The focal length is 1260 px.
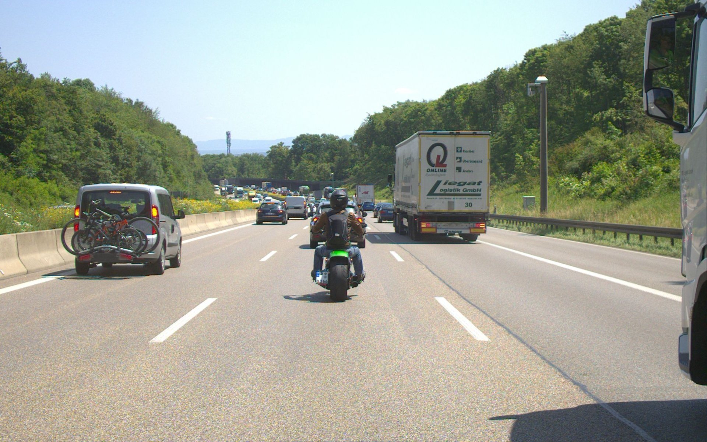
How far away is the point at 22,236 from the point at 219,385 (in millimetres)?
15699

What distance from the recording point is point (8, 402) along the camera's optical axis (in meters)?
9.52

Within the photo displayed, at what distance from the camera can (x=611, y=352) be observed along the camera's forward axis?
12812 mm

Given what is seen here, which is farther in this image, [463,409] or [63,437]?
[463,409]

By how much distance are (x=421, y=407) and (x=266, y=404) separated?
3.83ft

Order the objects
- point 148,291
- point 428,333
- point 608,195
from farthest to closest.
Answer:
point 608,195 > point 148,291 > point 428,333

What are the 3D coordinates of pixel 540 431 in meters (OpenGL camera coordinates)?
(1.26, -1.42, -8.39)

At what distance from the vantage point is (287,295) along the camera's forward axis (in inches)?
795

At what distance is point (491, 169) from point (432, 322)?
1139 inches

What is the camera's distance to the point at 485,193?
44.3 m

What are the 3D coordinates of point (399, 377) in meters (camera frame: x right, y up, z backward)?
(0.42, -1.39, -10.94)

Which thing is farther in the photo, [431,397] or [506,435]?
[431,397]

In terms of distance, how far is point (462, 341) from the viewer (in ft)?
45.2

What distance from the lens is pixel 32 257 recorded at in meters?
25.7

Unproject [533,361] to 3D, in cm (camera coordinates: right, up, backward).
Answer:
(175, -138, -1209)

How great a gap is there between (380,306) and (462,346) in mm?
4801

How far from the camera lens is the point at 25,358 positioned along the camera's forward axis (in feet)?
40.0

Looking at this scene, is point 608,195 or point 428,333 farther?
point 608,195

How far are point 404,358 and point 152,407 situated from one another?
3526mm

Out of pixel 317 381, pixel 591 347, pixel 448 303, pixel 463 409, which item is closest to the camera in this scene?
pixel 463 409

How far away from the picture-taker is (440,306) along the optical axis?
18.0 metres

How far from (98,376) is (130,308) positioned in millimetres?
6809

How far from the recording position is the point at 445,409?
9.22 m
